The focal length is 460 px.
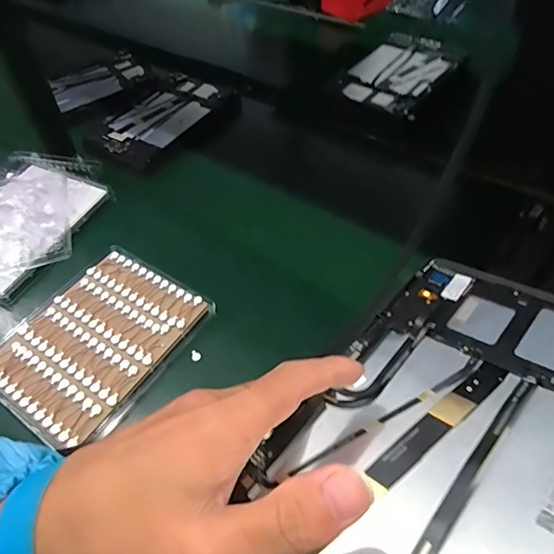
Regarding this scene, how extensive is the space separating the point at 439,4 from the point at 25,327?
1088mm

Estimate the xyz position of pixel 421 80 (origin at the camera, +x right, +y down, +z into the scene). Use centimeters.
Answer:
(23.4, -32.2, 76.9)

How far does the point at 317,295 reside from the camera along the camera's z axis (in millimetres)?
616

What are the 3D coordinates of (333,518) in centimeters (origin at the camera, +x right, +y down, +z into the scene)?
(2.0, 8.6, 16.8)

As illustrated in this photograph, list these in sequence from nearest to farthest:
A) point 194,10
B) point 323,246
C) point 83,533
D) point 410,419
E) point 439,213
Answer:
point 83,533 → point 410,419 → point 323,246 → point 439,213 → point 194,10

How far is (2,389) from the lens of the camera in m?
0.448

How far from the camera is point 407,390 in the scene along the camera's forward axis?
25.8 cm

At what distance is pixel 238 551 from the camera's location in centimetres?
15.8

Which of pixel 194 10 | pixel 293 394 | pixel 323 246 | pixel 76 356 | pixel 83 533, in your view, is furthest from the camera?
pixel 194 10

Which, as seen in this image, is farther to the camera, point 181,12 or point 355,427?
point 181,12

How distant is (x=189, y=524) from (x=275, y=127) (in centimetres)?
75.5

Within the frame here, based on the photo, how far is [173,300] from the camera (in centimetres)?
51.5

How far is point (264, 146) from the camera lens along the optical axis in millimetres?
820

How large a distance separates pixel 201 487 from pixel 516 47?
0.776m

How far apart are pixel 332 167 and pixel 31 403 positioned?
61.1cm

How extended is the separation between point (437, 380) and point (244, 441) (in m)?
0.124

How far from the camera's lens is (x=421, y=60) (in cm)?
81.1

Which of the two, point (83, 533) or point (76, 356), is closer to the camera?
point (83, 533)

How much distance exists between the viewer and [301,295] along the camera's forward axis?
608 mm

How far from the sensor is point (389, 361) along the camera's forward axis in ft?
0.901

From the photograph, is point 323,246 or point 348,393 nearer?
point 348,393

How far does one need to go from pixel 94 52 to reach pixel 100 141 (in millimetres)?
445

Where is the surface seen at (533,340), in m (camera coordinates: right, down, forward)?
(0.141, 0.035, 0.268)
